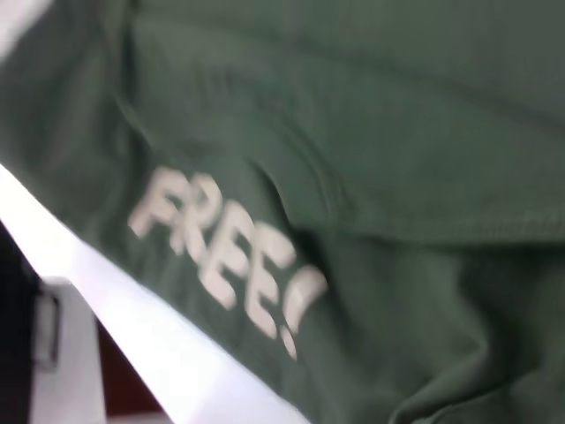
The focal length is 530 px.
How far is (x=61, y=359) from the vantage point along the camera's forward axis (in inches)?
22.17

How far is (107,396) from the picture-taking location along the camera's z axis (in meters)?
0.518

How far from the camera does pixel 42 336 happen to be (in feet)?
1.817

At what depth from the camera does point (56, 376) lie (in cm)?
55.9

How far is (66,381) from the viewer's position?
0.555 meters

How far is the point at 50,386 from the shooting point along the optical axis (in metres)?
0.565

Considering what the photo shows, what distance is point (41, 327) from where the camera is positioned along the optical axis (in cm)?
55.3

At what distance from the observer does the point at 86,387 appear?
53.8 cm

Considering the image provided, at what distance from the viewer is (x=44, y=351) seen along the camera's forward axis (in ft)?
1.828
